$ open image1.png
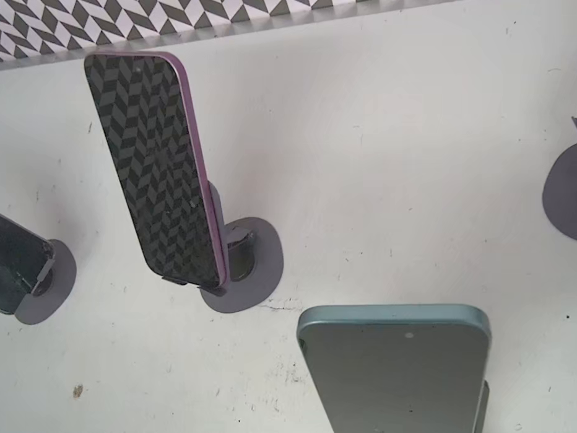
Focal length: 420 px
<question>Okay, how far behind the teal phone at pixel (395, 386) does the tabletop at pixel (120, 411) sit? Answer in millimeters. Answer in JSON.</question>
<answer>{"estimate_mm": 178}</answer>
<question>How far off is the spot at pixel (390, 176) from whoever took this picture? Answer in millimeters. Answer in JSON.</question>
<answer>{"estimate_mm": 362}</answer>
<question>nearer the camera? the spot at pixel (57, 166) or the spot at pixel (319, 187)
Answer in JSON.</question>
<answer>{"estimate": "spot at pixel (319, 187)"}</answer>
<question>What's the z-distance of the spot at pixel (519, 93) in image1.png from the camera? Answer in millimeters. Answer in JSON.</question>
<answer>{"estimate_mm": 359}</answer>
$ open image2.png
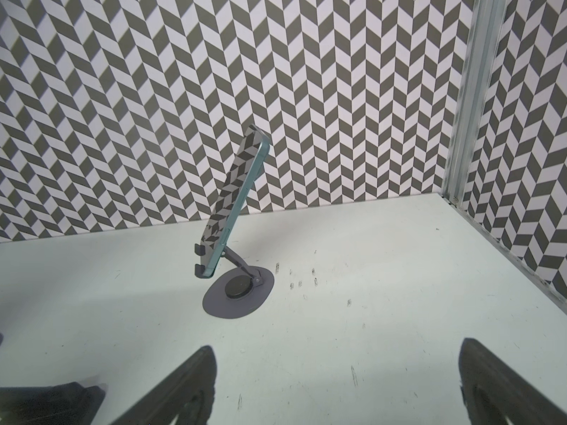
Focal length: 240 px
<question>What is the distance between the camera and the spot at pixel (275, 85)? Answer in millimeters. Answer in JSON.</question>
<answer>{"estimate_mm": 410}</answer>
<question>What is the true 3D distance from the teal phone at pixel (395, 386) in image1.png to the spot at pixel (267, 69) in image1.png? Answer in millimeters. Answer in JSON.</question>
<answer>{"estimate_mm": 365}</answer>
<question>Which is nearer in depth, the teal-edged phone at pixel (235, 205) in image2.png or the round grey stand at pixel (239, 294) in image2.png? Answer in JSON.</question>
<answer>{"estimate": "teal-edged phone"}</answer>
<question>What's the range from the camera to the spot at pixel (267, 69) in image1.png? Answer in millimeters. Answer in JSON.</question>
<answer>{"estimate_mm": 461}</answer>
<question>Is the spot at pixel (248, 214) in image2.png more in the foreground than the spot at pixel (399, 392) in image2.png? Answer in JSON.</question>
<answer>{"estimate": false}</answer>
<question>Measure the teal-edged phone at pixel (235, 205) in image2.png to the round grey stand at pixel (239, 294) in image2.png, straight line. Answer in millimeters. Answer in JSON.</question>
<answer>{"estimate_mm": 126}</answer>
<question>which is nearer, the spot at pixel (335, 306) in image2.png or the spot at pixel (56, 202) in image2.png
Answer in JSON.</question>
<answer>{"estimate": "spot at pixel (335, 306) in image2.png"}</answer>
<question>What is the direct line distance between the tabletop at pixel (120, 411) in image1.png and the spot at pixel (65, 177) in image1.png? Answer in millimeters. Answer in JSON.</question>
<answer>{"estimate_mm": 269}</answer>
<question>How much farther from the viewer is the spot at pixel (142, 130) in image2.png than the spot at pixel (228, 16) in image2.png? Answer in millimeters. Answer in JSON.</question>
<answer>{"estimate_mm": 84}</answer>
